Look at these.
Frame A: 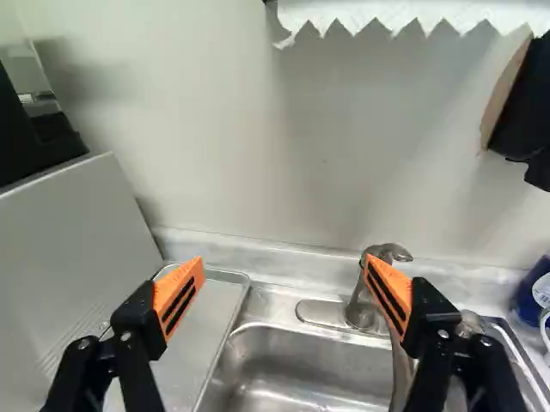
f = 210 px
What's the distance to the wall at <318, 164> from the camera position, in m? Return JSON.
{"result_m": 0.358}
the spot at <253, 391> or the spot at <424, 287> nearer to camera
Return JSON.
{"result": "spot at <424, 287>"}
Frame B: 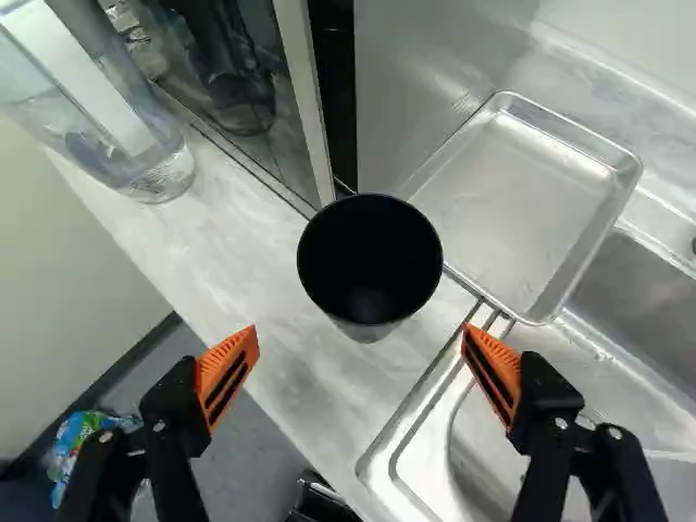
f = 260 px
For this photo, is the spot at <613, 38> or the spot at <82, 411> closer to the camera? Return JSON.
{"result": "spot at <613, 38>"}
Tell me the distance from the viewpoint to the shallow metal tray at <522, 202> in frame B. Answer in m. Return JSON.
{"result_m": 0.347}
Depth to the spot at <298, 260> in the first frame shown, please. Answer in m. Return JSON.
{"result_m": 0.459}
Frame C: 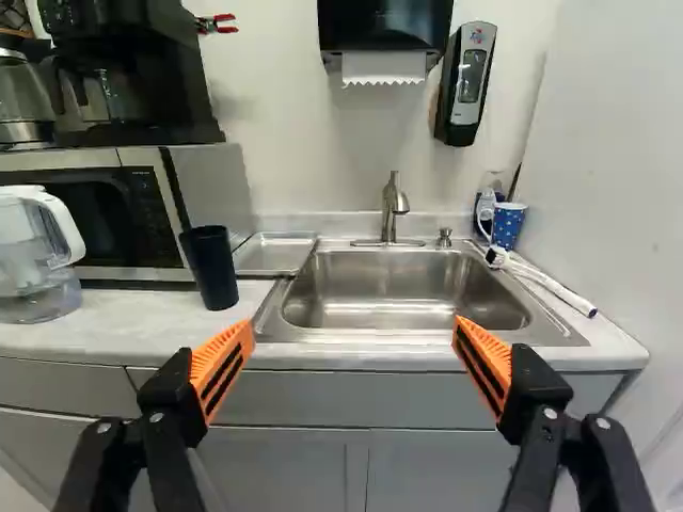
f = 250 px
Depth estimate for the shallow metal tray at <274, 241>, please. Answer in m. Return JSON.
{"result_m": 0.863}
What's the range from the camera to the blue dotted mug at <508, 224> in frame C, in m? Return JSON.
{"result_m": 0.726}
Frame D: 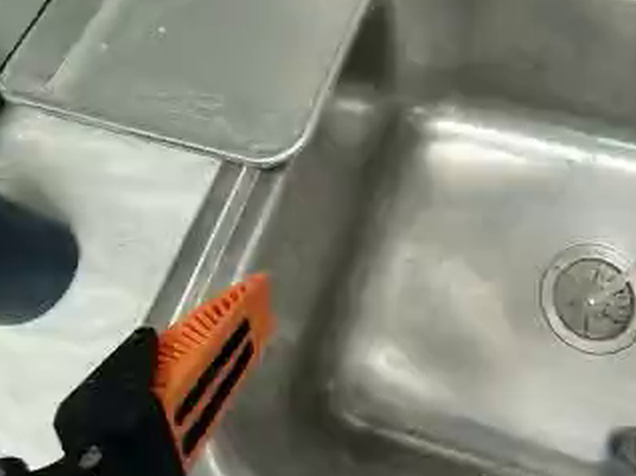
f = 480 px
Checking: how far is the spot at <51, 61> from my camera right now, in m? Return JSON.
{"result_m": 0.394}
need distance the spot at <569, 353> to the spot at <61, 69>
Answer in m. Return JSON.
{"result_m": 0.488}
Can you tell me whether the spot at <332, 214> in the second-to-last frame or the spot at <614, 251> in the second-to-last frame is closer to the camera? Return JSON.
{"result": "spot at <614, 251> in the second-to-last frame"}
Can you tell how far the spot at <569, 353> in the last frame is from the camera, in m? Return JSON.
{"result_m": 0.426}
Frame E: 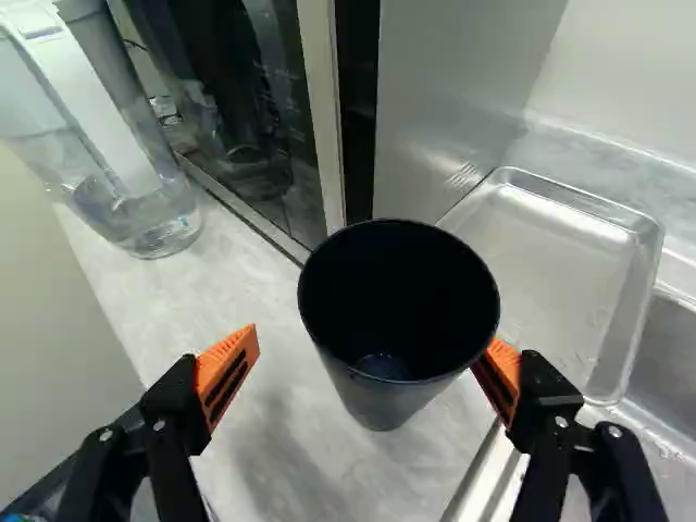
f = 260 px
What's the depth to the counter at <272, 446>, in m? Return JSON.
{"result_m": 0.213}
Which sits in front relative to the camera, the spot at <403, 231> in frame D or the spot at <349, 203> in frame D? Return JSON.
{"result": "spot at <349, 203> in frame D"}
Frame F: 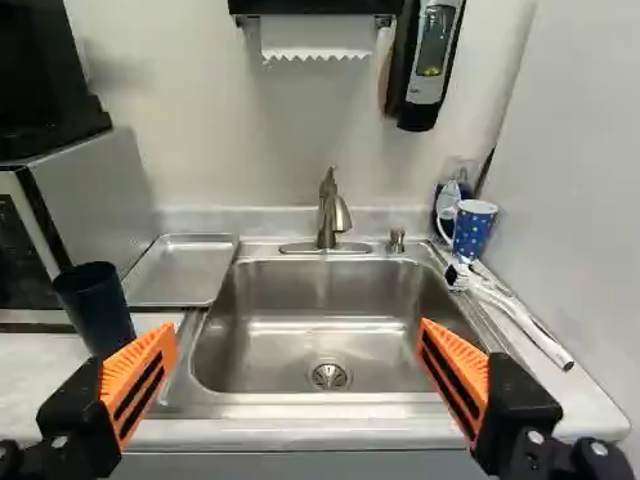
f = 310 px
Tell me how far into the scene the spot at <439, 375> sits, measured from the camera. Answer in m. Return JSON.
{"result_m": 0.155}
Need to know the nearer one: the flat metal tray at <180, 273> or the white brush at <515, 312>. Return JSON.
{"result": "white brush"}
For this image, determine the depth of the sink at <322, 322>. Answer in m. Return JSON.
{"result_m": 0.809}
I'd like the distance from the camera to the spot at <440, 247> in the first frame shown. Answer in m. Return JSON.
{"result_m": 0.398}
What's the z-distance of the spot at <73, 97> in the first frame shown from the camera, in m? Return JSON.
{"result_m": 0.374}
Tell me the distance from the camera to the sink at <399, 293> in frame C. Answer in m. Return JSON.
{"result_m": 0.828}
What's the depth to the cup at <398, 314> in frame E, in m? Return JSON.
{"result_m": 0.187}
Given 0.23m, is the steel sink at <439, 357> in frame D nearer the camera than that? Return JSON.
{"result": false}
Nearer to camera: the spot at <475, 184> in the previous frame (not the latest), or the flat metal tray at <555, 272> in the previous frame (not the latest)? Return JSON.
{"result": "flat metal tray at <555, 272> in the previous frame (not the latest)"}
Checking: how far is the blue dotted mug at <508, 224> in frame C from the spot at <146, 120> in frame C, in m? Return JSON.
{"result_m": 0.962}
